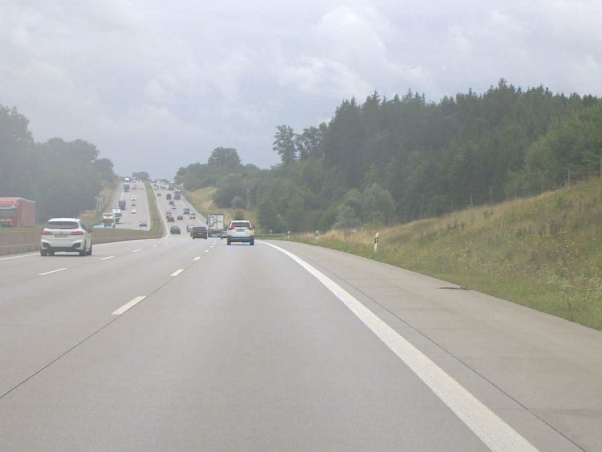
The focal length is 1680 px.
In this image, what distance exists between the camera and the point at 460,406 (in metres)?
13.7

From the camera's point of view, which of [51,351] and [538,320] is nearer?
[51,351]

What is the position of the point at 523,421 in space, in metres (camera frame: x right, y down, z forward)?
(1.67, 1.46, 12.60)

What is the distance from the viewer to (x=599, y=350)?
19.4 m

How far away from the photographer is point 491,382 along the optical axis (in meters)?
15.7

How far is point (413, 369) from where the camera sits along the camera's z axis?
16981 mm

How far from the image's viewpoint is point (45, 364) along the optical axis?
1713 cm

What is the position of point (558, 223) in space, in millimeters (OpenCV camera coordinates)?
(10025, -112, 65475)

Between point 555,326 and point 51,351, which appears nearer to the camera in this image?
point 51,351

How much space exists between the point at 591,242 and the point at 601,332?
92.4 ft

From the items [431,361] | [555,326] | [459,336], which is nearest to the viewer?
[431,361]

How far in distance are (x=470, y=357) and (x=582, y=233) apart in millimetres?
38137

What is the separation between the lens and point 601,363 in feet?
58.6

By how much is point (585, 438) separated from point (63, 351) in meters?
8.18

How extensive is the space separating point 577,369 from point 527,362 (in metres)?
0.79

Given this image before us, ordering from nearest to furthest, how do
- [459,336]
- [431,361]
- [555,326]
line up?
[431,361] < [459,336] < [555,326]

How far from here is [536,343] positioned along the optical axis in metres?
20.4

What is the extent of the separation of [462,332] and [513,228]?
163 ft

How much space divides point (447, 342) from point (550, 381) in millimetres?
4958

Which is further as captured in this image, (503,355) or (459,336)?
(459,336)

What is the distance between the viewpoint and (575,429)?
12225 mm

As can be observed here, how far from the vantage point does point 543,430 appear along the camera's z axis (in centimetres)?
1224

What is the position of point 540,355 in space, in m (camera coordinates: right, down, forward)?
(2.67, 1.44, 18.75)
